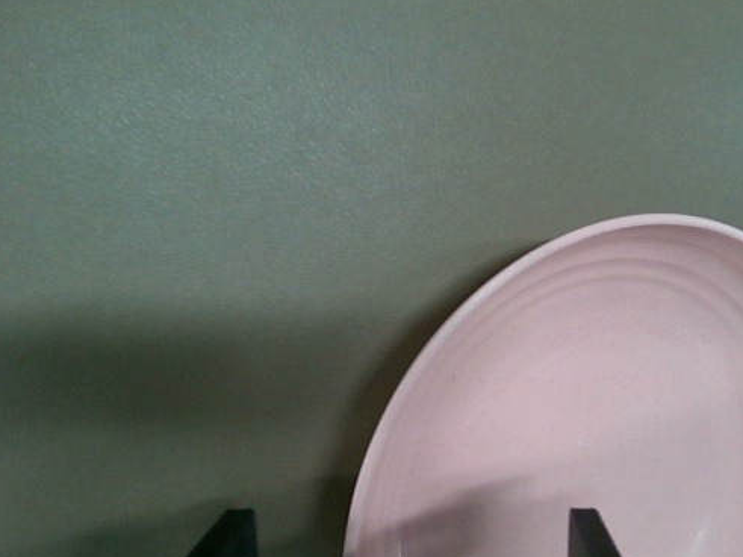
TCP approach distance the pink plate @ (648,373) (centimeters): 4.5
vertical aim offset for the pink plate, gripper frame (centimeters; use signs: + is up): 3.4
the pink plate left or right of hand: right
